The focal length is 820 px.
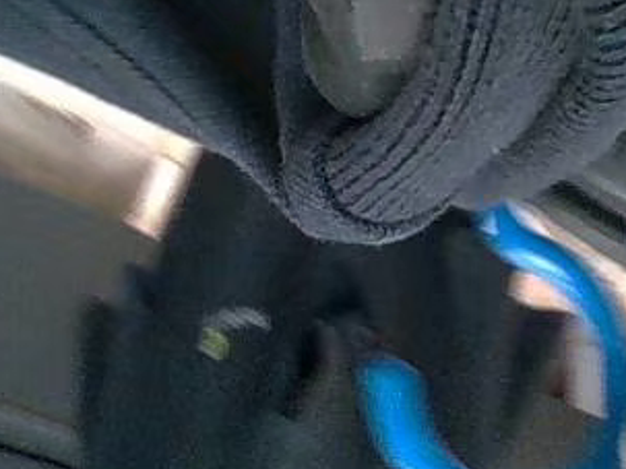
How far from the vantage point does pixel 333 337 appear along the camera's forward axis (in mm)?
725

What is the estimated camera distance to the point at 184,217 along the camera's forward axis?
861mm

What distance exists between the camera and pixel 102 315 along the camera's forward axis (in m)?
0.854

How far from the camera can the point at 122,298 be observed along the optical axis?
2.797ft

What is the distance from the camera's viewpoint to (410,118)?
7.1 centimetres
